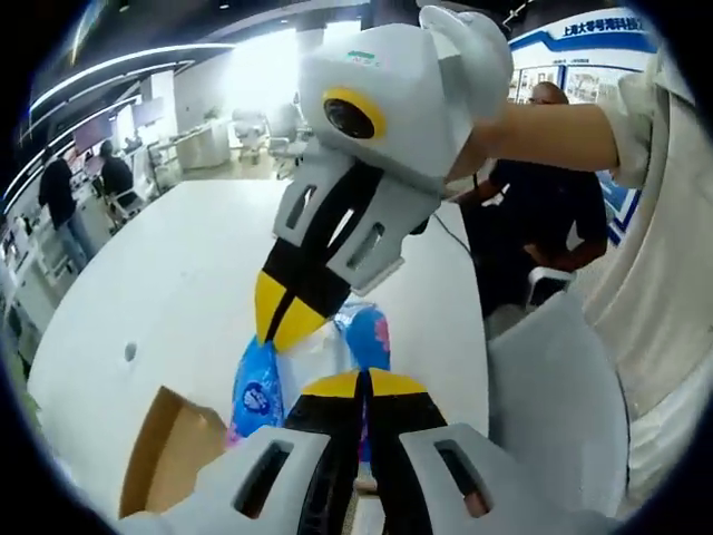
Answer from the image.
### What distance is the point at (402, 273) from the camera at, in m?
Roughly 0.442 meters.

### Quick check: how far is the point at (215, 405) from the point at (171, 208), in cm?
Approximately 74.9 centimeters.

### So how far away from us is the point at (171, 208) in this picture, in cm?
Depth: 62.1 centimeters.

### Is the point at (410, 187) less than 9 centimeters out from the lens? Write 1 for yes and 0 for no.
0

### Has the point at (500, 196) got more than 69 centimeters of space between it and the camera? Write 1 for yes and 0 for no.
1

